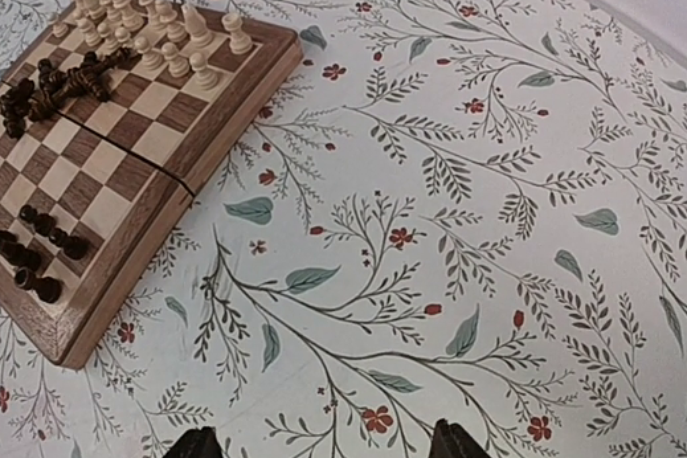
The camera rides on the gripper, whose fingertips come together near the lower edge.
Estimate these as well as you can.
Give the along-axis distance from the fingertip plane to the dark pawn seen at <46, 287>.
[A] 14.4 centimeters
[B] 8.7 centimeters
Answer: A
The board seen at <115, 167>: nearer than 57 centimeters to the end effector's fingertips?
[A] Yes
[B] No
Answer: A
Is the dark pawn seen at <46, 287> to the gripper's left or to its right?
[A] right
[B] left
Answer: B
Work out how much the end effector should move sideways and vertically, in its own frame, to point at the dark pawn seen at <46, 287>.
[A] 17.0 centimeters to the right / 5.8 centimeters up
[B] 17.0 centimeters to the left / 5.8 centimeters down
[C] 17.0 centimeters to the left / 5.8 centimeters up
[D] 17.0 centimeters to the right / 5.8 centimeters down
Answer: B
